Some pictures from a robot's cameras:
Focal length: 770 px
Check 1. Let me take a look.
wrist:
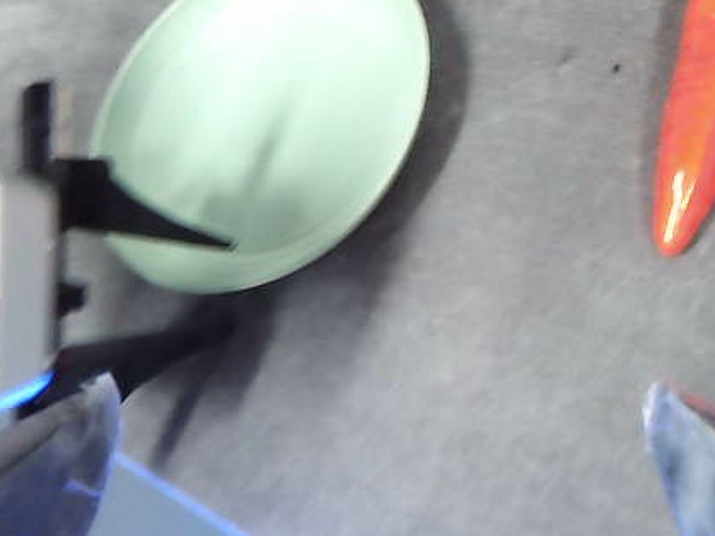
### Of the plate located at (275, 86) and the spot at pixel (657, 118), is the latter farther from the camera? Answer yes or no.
no

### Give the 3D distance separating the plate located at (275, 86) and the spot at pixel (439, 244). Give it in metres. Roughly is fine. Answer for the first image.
0.15m

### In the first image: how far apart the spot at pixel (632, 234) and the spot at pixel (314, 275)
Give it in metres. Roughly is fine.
0.15m

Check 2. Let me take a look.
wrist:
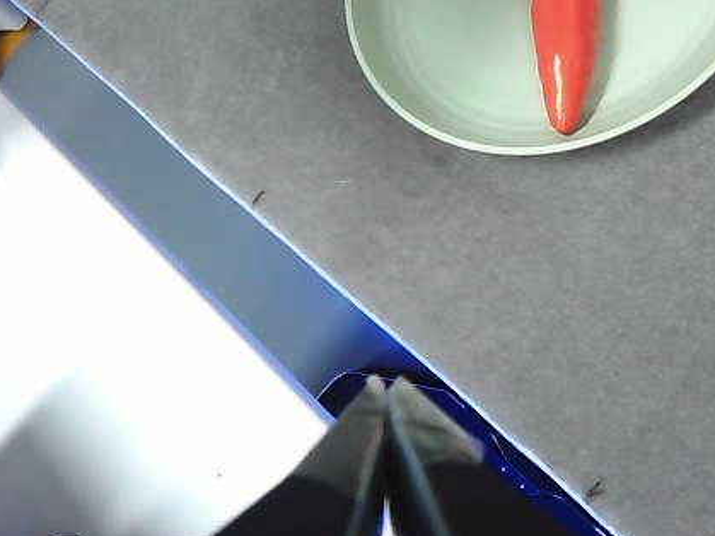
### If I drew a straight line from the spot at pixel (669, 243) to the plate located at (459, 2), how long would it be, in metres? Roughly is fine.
0.16m

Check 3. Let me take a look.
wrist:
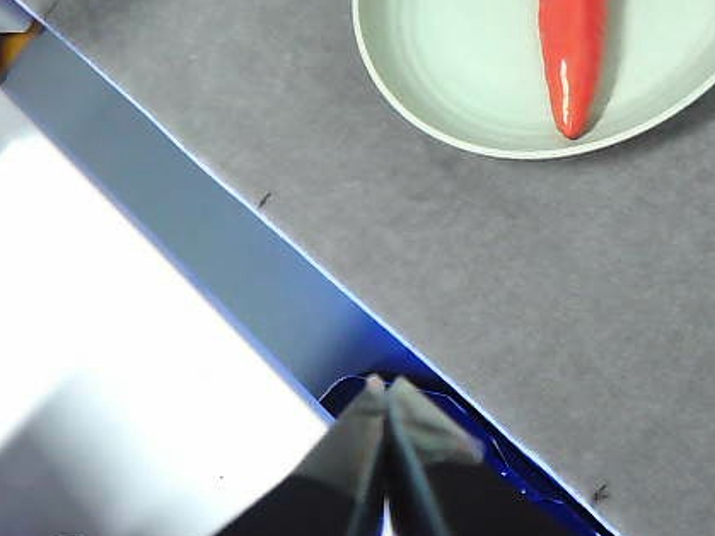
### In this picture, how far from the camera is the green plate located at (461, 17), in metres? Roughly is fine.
0.39m

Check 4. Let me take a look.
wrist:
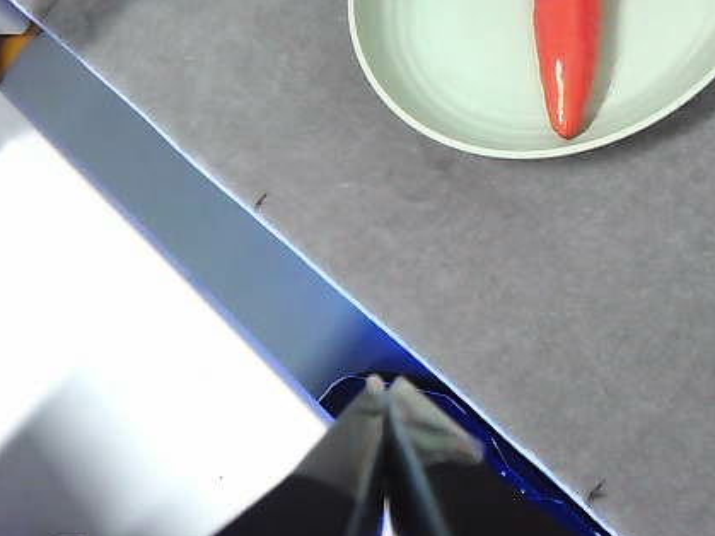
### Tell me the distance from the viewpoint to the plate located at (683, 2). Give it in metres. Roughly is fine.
0.35m

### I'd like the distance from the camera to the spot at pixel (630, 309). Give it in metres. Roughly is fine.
0.33m

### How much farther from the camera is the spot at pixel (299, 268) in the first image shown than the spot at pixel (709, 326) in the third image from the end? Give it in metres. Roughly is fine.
0.07m

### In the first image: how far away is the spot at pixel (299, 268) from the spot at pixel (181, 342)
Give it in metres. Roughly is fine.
0.07m

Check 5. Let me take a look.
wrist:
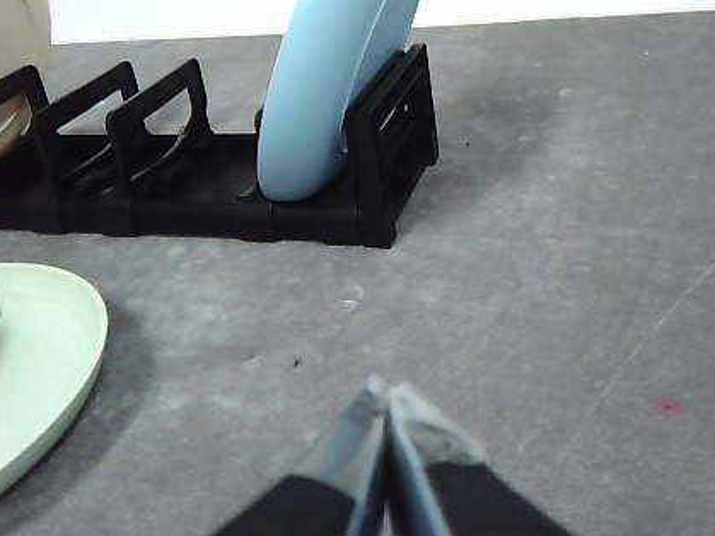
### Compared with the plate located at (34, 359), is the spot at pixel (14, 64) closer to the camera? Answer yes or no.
no

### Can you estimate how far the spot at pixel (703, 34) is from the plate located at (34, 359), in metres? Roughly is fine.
0.56m

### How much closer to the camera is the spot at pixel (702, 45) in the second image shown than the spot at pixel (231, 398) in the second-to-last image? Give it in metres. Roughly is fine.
0.07m

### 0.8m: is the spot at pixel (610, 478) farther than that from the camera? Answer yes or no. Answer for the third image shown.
no

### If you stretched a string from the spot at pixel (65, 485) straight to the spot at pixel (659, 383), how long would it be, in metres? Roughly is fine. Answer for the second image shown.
0.30m

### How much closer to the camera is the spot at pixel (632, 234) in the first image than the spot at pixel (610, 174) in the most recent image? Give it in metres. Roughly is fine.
0.14m

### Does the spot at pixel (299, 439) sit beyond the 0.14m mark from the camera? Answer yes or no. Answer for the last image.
yes

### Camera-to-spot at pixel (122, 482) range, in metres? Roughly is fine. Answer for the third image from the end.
0.40m

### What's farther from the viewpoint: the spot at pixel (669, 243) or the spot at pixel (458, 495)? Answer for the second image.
the spot at pixel (669, 243)

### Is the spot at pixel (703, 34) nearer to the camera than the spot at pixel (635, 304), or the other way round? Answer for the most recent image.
the spot at pixel (635, 304)

